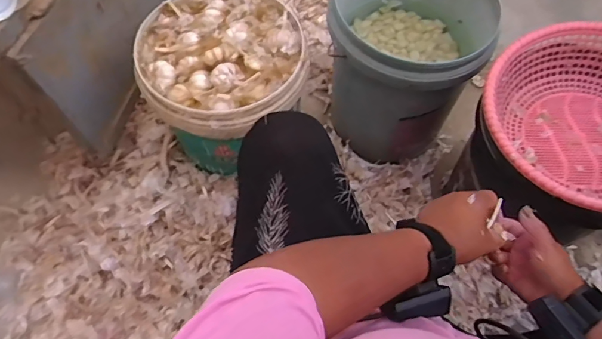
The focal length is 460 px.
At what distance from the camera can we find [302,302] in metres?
0.293

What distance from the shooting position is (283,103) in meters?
0.759

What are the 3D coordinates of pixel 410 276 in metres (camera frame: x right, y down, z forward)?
(0.095, 0.092, 0.392)

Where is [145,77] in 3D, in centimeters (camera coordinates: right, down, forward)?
(-25.2, -15.0, 76.5)

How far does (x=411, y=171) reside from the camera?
1002 mm

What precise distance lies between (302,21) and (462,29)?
46.6cm

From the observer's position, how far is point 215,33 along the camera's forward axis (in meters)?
0.818

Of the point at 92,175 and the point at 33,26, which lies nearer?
the point at 33,26

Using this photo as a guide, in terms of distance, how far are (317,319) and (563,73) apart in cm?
69.0

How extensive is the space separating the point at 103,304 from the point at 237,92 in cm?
47.6

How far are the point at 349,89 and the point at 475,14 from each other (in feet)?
0.924

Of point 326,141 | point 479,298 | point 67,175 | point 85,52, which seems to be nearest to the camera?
point 326,141

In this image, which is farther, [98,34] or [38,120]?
[98,34]

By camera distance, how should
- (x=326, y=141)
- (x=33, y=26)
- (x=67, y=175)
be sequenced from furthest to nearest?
1. (x=67, y=175)
2. (x=33, y=26)
3. (x=326, y=141)

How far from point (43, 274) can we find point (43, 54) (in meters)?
0.436

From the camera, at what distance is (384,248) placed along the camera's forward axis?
394 mm

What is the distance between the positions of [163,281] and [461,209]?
0.591 metres

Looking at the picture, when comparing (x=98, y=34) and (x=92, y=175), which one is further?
(x=92, y=175)

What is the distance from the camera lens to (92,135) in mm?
831

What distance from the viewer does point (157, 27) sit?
0.821 metres

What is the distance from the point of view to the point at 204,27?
2.703 feet

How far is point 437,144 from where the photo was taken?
1.085m

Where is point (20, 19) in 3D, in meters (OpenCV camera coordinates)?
(-0.380, -0.204, 0.652)
